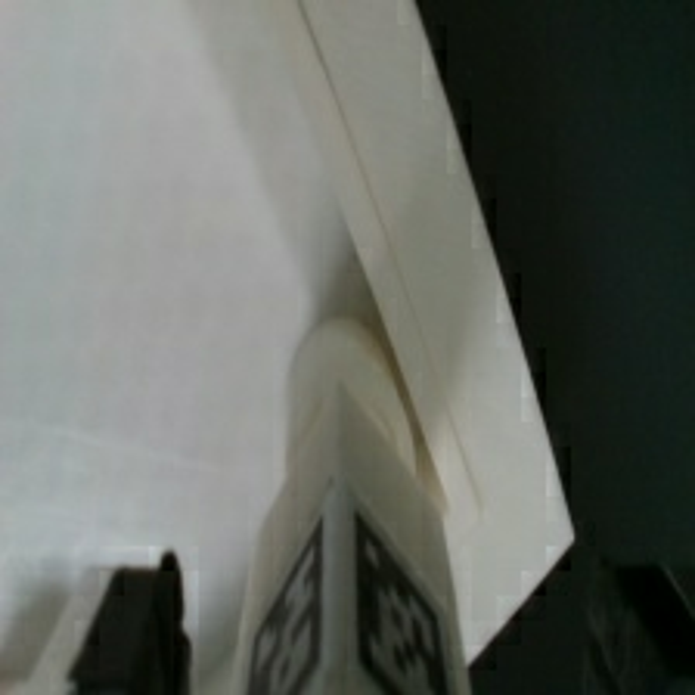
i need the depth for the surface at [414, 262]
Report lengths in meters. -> around 0.114 meters
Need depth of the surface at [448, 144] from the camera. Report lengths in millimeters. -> around 110 millimeters
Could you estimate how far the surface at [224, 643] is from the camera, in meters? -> around 0.154 meters
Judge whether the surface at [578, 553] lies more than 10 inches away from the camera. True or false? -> false
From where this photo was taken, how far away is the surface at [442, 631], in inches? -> around 3.4 inches
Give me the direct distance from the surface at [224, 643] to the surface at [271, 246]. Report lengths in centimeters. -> around 7.3 centimeters
